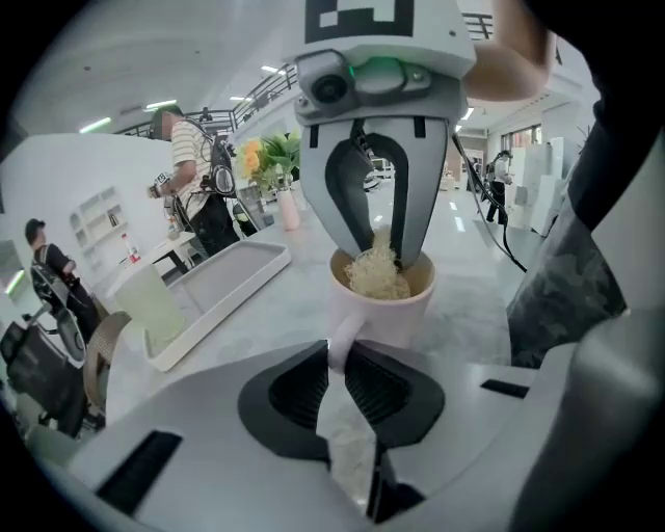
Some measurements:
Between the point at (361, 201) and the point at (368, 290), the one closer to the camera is the point at (368, 290).
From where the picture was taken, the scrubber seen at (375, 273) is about 9.9 cm away.
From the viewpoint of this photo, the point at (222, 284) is 27.1 cm away.
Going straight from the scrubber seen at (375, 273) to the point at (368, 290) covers 1.4 cm.
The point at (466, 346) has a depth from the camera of 12.1 cm.
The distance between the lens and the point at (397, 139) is 8.7 cm.
